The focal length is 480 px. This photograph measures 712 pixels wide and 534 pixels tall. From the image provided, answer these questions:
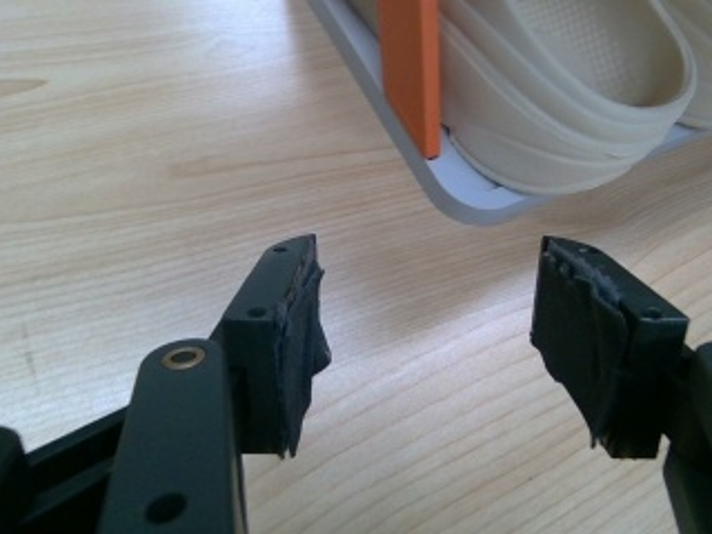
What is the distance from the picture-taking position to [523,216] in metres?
0.21

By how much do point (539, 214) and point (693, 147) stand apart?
11.5 centimetres

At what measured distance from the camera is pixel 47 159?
18.0 centimetres

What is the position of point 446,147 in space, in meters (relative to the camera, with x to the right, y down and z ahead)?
(0.039, -0.051, 0.204)

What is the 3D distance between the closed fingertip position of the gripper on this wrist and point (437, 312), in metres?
0.07

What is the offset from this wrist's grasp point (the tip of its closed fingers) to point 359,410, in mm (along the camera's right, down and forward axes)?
(-14, 46, 50)

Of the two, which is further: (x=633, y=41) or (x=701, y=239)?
(x=701, y=239)

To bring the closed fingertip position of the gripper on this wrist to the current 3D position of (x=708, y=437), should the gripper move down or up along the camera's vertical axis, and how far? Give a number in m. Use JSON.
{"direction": "down", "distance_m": 0.021}

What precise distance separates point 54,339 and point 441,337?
0.418ft

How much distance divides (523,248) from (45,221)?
180 millimetres

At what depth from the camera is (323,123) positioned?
210mm

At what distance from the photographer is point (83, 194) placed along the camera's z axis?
0.579ft

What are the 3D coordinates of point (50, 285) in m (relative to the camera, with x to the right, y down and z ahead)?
(-0.099, 0.006, 0.161)

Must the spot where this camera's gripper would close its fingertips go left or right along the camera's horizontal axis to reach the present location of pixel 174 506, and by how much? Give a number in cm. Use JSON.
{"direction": "left", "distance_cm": 3.4}

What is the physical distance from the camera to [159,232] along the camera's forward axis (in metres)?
0.17

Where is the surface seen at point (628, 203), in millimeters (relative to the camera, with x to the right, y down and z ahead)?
(130, -30, 223)

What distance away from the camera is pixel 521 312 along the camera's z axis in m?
0.19

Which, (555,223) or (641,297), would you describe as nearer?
(641,297)

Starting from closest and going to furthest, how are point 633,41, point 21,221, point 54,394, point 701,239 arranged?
point 54,394 < point 21,221 < point 633,41 < point 701,239

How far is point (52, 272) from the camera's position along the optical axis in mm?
163

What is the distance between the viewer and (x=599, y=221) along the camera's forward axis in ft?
0.71

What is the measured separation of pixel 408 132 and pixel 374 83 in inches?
1.18

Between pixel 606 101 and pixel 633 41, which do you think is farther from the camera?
pixel 633 41

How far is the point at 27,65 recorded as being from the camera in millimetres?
195

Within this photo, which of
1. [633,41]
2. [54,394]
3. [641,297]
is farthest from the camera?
[633,41]

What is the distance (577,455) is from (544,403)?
0.02m

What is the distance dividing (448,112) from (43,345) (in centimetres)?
16.7
